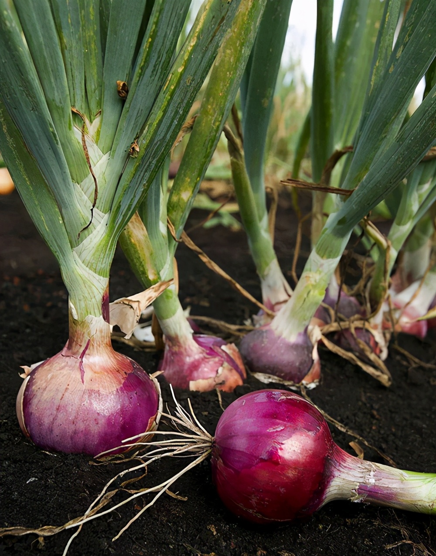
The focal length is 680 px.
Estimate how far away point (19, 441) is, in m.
0.431
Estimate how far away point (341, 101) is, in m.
0.574
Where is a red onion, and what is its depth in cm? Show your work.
Pixel: (300, 463)
Edge pixels: (213, 441), (435, 499)
Span in the image = √((435 − 213)² + (499 − 441)²) = 229 px
Physical span ≈ 13.3 cm
Depth = focal length × physical span / span in the image = 680 × 13.3 / 229 = 39.5 cm
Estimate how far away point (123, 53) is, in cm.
40.8
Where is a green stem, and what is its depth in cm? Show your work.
Pixel: (256, 229)
Edge pixels: (226, 126), (277, 301)
Span in the image = √((277 − 226)² + (301 − 126)²) = 182 px
Physical span ≈ 15.8 cm
Depth = focal length × physical span / span in the image = 680 × 15.8 / 182 = 59.0 cm
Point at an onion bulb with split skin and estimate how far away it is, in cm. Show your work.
Pixel: (86, 393)
Edge pixels: (24, 434), (134, 361)
Span in the image = √((134 − 24)² + (434 − 361)²) = 132 px
Physical span ≈ 8.1 cm
Depth = focal length × physical span / span in the image = 680 × 8.1 / 132 = 41.7 cm
